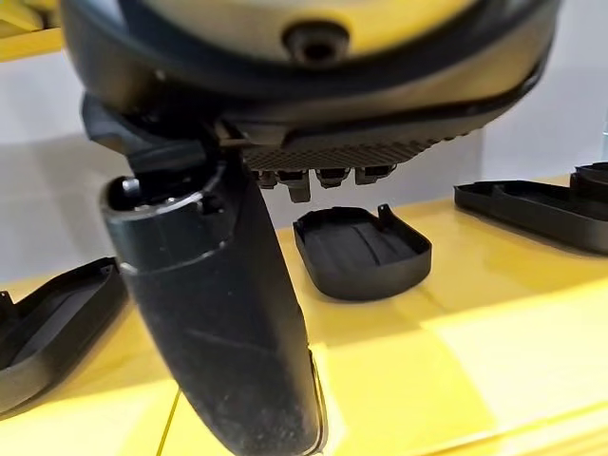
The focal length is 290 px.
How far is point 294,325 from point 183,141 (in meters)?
0.050

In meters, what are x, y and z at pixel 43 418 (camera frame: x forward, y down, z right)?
(0.230, 0.148, -0.212)

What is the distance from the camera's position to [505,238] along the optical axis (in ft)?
1.278

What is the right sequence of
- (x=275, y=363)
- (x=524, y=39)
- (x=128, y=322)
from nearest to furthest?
(x=524, y=39), (x=275, y=363), (x=128, y=322)

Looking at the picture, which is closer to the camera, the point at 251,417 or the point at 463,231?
the point at 251,417

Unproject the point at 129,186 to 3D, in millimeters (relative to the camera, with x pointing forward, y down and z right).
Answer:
(62, -11, -38)

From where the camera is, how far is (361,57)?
1.86 inches

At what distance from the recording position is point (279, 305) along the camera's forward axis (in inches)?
2.69

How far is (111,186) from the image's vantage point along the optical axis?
0.205 ft

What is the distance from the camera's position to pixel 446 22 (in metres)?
0.045

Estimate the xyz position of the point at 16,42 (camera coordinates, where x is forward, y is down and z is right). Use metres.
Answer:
(0.404, -0.283, -0.416)

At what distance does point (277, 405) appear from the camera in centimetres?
7.0

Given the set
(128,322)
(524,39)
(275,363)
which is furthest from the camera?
(128,322)

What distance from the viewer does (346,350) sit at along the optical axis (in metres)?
0.258

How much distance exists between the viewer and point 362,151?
0.070 m

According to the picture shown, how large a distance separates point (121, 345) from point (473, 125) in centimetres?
37.0

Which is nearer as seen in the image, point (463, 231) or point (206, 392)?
point (206, 392)

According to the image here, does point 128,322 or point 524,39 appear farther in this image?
point 128,322

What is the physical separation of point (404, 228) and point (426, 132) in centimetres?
35.6

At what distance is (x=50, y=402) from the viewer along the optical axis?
9.68 inches

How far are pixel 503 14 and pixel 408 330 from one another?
0.262 meters

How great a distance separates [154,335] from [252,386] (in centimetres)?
2.5

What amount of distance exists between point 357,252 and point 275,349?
34.7 cm
